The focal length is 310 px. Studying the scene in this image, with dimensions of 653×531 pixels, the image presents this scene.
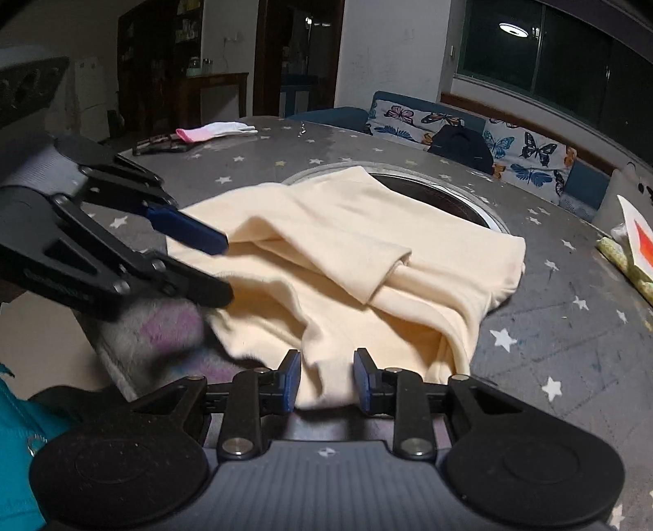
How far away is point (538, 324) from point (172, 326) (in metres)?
0.319

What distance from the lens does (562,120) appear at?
1800 mm

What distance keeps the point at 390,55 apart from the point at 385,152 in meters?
1.954

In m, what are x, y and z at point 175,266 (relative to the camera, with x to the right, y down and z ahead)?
(-0.069, 0.000, 0.127)

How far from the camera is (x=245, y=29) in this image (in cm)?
249.3

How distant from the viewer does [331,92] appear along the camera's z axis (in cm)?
238.0

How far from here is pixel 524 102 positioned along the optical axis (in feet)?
6.357

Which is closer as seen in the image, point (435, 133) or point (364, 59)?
point (435, 133)

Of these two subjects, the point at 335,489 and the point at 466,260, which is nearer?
the point at 335,489

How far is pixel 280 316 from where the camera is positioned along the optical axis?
0.183m

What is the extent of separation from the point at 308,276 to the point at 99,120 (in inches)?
213.59

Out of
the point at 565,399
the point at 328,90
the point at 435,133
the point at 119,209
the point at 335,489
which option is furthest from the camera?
the point at 328,90

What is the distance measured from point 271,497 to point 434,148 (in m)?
1.815

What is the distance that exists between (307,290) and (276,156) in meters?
0.373

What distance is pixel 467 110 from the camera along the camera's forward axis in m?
2.029

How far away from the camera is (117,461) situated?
0.130 feet

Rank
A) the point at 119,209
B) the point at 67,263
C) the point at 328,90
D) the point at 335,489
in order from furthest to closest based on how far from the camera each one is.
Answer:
the point at 328,90, the point at 119,209, the point at 67,263, the point at 335,489

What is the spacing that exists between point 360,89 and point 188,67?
8.079 feet

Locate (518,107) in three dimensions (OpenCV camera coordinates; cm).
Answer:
(163.4, -138.7, 198.5)

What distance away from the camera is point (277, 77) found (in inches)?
116.42

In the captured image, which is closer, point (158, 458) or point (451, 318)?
point (158, 458)

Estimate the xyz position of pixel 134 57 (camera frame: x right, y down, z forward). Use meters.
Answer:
(-3.006, -3.334, 3.256)

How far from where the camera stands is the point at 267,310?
0.608ft
